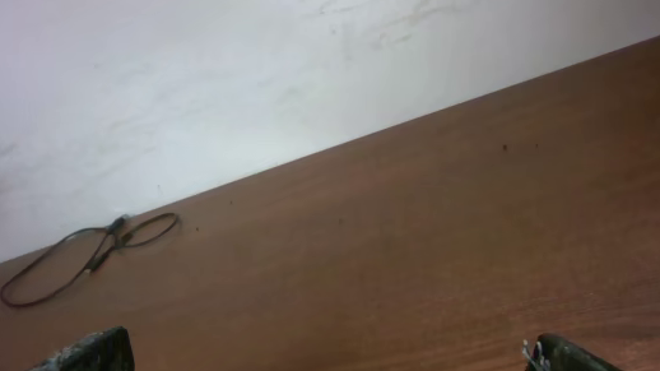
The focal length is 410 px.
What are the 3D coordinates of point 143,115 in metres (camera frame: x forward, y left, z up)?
(0.616, 0.276, 0.103)

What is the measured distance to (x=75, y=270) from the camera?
0.595 meters

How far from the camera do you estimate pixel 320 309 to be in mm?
349

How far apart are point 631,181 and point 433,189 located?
173 millimetres

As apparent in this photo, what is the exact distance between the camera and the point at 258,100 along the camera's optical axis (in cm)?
60.5

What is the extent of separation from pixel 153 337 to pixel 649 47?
2.258ft

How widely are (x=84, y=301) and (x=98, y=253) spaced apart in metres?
0.127

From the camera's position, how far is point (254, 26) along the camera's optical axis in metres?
0.554

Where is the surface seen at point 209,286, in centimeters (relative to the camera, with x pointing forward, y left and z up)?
(43.9, 12.8, -10.7)

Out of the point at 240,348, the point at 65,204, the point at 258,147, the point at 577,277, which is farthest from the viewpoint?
the point at 65,204

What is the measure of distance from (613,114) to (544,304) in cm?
27.3

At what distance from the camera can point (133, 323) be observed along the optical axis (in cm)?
43.0

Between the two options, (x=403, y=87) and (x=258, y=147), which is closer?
(x=403, y=87)

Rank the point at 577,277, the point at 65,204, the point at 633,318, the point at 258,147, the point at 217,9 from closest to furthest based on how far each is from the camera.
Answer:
the point at 633,318 < the point at 577,277 < the point at 217,9 < the point at 258,147 < the point at 65,204

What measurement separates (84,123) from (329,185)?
15.27 inches

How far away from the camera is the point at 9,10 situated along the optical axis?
545 mm

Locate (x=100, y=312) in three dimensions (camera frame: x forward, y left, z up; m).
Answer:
(0.471, 0.264, -0.147)

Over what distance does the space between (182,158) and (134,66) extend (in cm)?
14.7

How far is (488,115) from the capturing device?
21.19 inches

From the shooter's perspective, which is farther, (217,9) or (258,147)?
(258,147)

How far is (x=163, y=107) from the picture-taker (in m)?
0.611

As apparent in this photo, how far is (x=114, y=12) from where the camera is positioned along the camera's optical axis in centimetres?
54.5

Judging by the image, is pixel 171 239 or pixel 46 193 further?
pixel 46 193
